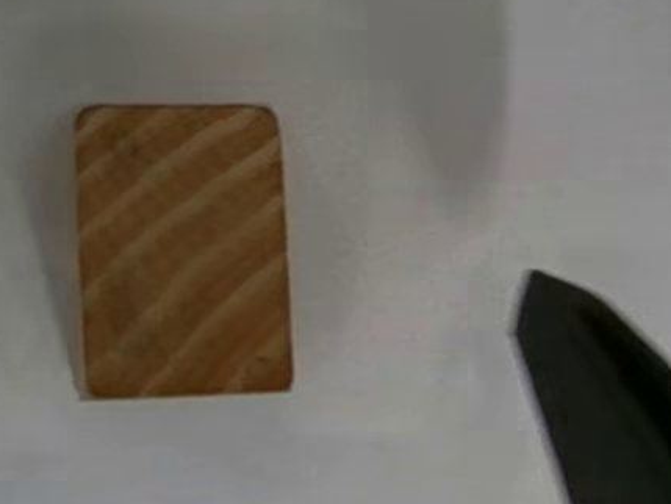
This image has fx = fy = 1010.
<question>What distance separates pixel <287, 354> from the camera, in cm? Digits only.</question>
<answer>12.5</answer>
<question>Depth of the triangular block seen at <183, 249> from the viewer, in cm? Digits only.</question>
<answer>12.2</answer>
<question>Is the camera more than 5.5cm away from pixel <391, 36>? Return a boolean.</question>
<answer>true</answer>
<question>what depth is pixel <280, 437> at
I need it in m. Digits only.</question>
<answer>0.165</answer>
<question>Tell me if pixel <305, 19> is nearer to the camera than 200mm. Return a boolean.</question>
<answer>true</answer>
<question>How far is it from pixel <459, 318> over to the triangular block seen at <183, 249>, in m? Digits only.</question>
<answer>0.053</answer>
